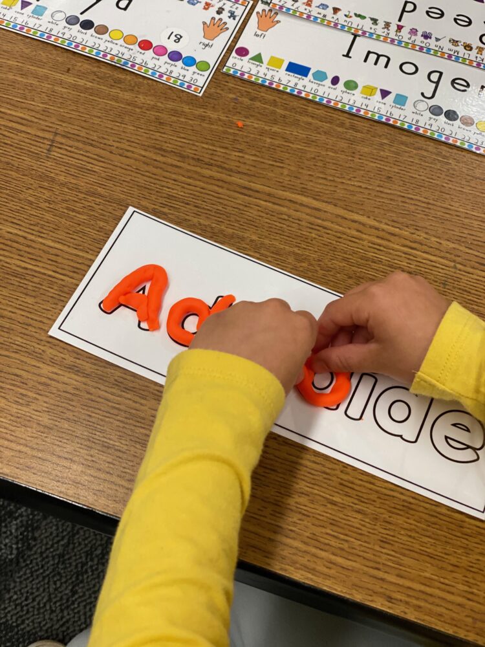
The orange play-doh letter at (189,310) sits 19.2in from the camera.
